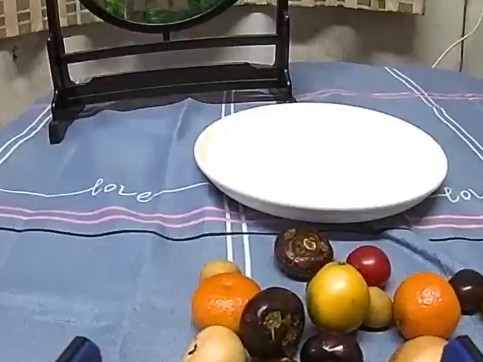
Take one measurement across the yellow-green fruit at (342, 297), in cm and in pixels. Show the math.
Actual span ≈ 3.7 cm
Edge pixels: (305, 297), (369, 297)
Span in pixels = 369 - 305 = 64 px
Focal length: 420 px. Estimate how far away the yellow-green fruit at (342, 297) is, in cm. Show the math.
Depth = focal length · actual span / span in pixels = 420 · 3.7 / 64 = 24.3 cm
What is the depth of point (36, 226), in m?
0.340
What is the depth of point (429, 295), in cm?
23.1
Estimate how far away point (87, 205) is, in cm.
37.3
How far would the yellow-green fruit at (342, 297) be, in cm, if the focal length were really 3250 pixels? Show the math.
Depth = focal length · actual span / span in pixels = 3250 · 3.7 / 64 = 187.9 cm
